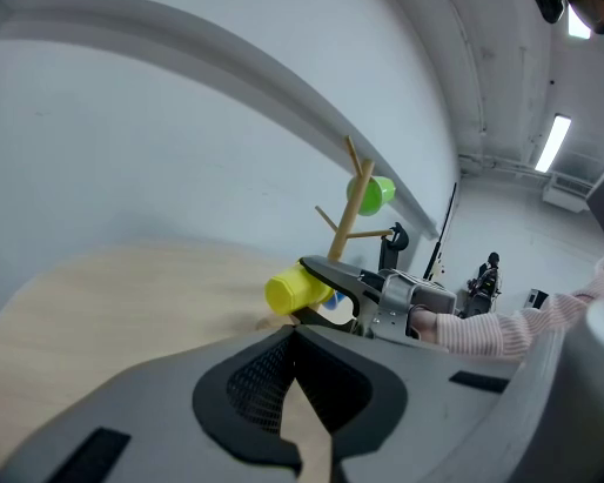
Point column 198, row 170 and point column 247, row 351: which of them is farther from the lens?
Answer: point column 198, row 170
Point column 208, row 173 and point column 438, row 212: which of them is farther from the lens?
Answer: point column 438, row 212
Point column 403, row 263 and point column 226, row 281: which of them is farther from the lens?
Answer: point column 403, row 263
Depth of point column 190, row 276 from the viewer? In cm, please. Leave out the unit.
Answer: 38.7
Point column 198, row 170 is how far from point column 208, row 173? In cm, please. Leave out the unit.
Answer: 4.3
